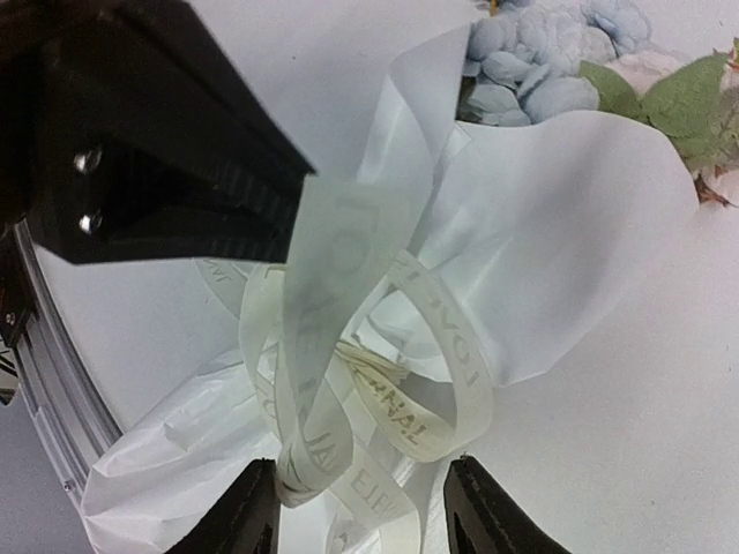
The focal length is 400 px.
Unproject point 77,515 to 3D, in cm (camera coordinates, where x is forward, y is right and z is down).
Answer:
(24.8, -25.3, 21.2)

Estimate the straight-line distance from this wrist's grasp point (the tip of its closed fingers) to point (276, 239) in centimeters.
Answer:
6.5

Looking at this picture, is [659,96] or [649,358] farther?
[649,358]

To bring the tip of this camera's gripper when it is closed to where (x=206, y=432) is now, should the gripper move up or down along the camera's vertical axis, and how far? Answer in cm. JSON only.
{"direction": "down", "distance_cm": 2.3}

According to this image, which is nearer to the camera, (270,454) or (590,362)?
(270,454)

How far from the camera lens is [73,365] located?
29.3 cm

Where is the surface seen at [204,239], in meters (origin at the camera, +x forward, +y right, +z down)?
(0.096, -0.040, -0.010)

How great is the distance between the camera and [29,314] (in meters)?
0.323

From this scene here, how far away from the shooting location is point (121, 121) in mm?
65

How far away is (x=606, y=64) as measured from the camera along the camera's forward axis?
0.504 feet

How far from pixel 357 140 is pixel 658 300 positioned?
220 millimetres

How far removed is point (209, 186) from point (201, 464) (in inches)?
5.01

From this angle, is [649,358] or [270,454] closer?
[270,454]

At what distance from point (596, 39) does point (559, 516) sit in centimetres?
26.7

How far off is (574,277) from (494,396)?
9.7 centimetres

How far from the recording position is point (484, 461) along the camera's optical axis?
0.195 metres

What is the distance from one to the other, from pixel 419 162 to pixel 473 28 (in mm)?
108

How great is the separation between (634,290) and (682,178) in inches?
3.42

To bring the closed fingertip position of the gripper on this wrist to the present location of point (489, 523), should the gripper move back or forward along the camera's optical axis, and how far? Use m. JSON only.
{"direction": "back", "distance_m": 0.028}

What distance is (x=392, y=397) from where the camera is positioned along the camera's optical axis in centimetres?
16.3

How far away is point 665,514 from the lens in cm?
15.3

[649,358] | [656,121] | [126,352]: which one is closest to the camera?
[656,121]

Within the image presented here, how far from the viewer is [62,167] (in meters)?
0.069

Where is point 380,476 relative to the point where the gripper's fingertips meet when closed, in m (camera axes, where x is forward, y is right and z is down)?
(0.058, 0.006, 0.031)

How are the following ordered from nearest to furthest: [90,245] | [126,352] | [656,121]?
1. [90,245]
2. [656,121]
3. [126,352]

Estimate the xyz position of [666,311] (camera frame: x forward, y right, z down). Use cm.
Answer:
(18.2, 17.6, 1.9)

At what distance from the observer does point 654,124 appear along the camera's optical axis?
13.9 cm
